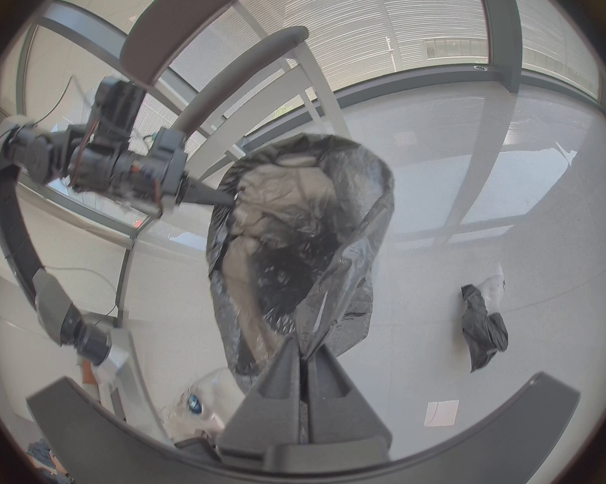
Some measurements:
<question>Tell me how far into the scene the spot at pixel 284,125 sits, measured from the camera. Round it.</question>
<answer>The spot at pixel 284,125 is at a depth of 31 in.</answer>
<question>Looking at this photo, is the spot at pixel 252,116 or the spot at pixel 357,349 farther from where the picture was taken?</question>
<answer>Between the spot at pixel 252,116 and the spot at pixel 357,349, the greater distance from the camera belongs to the spot at pixel 357,349.</answer>
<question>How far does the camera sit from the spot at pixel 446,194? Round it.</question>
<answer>The spot at pixel 446,194 lies at roughly 15 in from the camera.</answer>
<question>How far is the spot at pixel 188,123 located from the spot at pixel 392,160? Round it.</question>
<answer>The 3D distance between the spot at pixel 188,123 and the spot at pixel 392,160 comes to 22 in.</answer>
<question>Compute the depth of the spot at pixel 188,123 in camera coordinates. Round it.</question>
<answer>The spot at pixel 188,123 appears at a camera distance of 8 in.</answer>
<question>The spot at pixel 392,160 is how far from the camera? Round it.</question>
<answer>Looking through the camera, the spot at pixel 392,160 is about 19 in away.</answer>
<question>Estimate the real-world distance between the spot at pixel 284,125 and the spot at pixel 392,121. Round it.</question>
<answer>The spot at pixel 284,125 and the spot at pixel 392,121 sit about 21 in from each other.</answer>
